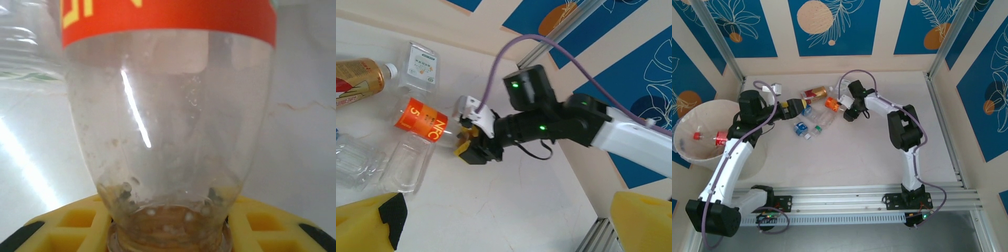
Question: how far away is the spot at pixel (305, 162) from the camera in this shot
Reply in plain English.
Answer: Measured from the camera, the spot at pixel (305, 162) is 12.4 cm away.

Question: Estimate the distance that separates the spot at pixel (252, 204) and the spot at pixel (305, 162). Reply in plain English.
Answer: The distance of the spot at pixel (252, 204) from the spot at pixel (305, 162) is about 7.2 cm.

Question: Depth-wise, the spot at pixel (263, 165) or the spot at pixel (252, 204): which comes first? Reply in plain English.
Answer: Checking the spot at pixel (263, 165) against the spot at pixel (252, 204), the one with less depth is the spot at pixel (252, 204).

